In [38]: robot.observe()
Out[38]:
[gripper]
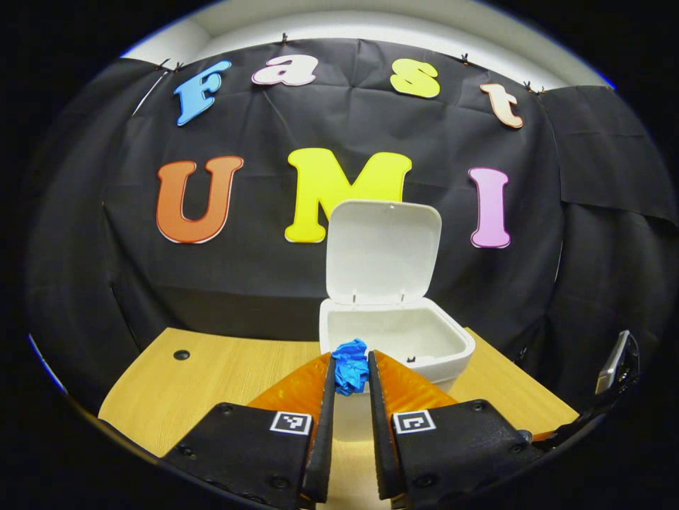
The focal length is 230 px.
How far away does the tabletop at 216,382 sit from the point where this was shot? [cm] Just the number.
39.7
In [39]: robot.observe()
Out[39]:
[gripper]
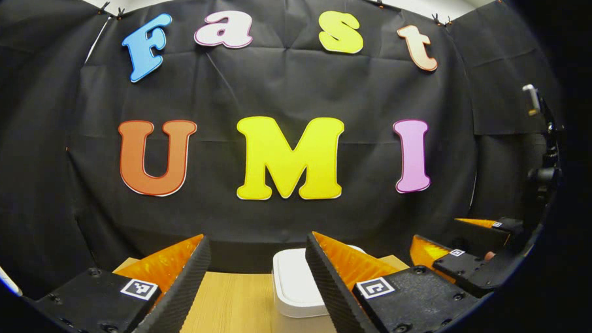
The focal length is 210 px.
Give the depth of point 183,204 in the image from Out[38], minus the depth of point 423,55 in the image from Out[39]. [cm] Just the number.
-13.0
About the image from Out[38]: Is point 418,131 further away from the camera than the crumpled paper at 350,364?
Yes.
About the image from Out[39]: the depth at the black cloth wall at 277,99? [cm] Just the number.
62.6
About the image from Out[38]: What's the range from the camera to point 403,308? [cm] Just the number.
35.8
